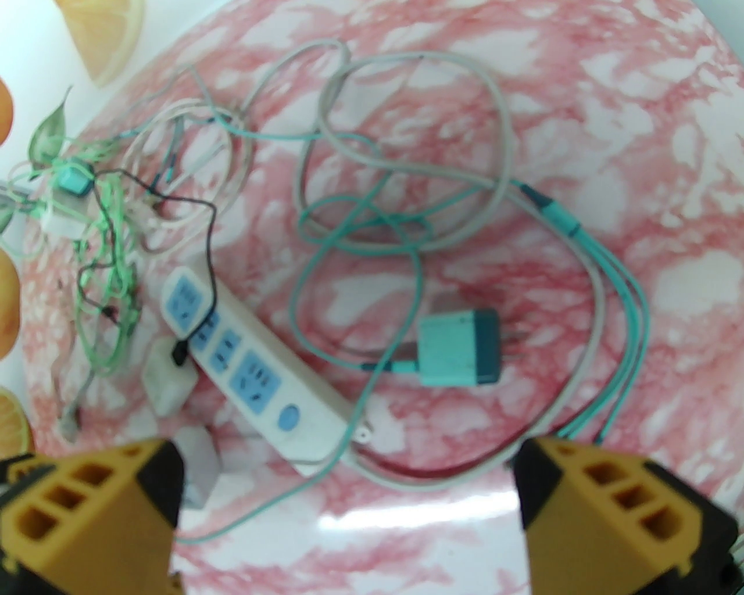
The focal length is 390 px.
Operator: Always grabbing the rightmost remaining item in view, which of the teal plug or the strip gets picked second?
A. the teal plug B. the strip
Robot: B. the strip
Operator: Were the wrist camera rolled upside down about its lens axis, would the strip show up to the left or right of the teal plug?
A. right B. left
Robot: A. right
